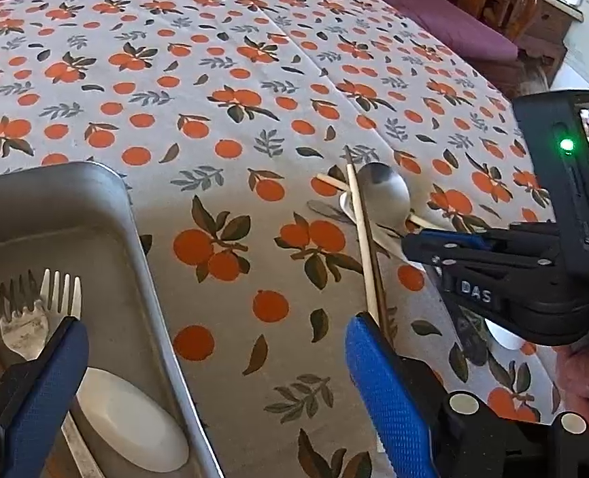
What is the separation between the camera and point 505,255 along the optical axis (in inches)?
8.11

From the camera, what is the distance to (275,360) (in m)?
0.22

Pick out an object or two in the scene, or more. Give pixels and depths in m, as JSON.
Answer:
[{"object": "white spoon", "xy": [130, 419], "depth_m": 0.164}, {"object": "metal tray", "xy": [110, 185], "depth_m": 0.207}]

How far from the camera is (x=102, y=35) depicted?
1.305ft

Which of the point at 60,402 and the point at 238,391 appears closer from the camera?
the point at 60,402

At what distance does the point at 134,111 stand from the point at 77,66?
10.3cm

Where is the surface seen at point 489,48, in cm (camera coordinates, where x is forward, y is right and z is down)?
(101.7, 58.1, -52.0)

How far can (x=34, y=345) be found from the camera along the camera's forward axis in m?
0.17

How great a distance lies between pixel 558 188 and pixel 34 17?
0.57 m

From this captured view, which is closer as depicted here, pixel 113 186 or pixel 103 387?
pixel 103 387

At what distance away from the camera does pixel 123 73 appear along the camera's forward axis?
353mm

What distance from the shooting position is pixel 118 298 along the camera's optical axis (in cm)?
21.3

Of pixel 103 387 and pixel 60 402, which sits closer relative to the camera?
pixel 60 402

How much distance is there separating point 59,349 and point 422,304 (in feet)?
0.74

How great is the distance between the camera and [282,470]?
0.18 m

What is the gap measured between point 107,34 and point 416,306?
422mm

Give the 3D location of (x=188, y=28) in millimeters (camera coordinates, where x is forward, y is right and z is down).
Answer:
(443, -119, -252)

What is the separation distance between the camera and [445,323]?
10.25 inches
